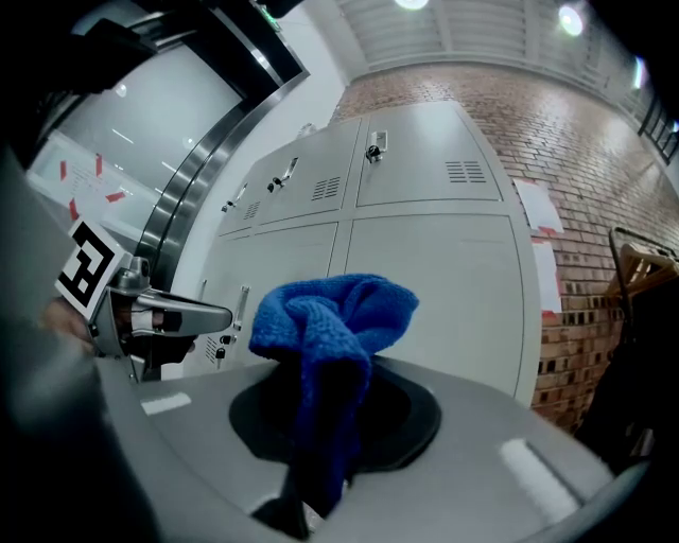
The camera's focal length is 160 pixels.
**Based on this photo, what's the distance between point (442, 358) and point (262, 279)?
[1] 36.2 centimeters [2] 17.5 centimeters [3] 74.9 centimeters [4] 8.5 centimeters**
[1] 36.2 centimeters

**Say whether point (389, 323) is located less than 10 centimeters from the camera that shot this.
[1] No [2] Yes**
[2] Yes

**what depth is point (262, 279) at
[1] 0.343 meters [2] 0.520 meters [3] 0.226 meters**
[1] 0.343 meters

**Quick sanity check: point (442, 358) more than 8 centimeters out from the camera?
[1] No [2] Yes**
[2] Yes

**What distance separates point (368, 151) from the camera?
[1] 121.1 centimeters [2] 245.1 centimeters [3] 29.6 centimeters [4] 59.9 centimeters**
[3] 29.6 centimeters

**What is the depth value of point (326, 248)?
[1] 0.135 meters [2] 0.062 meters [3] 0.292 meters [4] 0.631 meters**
[3] 0.292 meters

